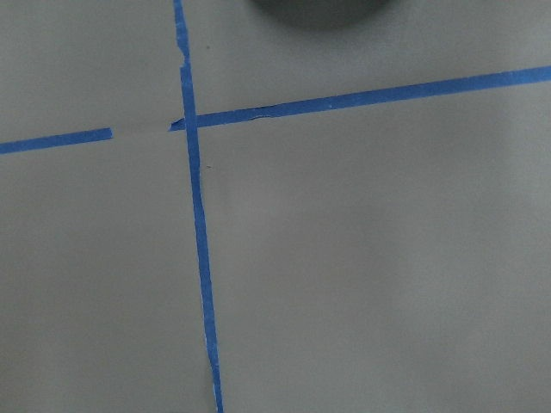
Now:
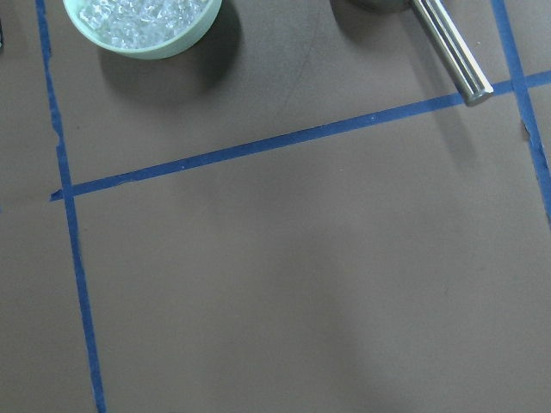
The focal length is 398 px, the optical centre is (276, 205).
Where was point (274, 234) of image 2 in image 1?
[432, 195]
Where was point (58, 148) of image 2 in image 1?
[182, 70]
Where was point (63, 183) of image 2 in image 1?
[186, 112]
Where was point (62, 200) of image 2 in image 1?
[184, 131]
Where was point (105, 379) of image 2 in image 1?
[220, 330]
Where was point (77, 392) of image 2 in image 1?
[187, 339]
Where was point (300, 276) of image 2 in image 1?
[458, 246]
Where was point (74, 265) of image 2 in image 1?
[193, 205]
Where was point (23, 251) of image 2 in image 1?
[136, 184]
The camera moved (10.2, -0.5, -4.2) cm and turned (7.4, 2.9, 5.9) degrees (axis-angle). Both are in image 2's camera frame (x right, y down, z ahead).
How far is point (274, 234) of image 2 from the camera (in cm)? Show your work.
Same point in image 1: (432, 195)
Lens distortion: small
Without the rotation = (432, 195) rotated by (-7.4, -2.9, -5.9) degrees = (410, 231)
Parallax in x = 410 - 274 = 136 px
Pixels from centre = 410 - 276 = 134 px
Depth = (focal length · move right - pixels from centre · move ahead) / parallax = (398 · 10.2 - 134 · (-4.2)) / 136 = (4059.6 - (-562.8)) / 136 = 4622.4 / 136 = 34.0 cm
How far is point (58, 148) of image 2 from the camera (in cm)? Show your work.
Same point in image 1: (182, 70)
Lens distortion: small
Without the rotation = (182, 70) rotated by (-7.4, -2.9, -5.9) degrees = (153, 135)
Parallax in x = 153 - 58 = 95 px
Pixels from centre = 153 - 276 = -123 px
Depth = (focal length · move right - pixels from centre · move ahead) / parallax = (398 · 10.2 - (-123) · (-4.2)) / 95 = (4059.6 - 516.6) / 95 = 3543 / 95 = 37.3 cm
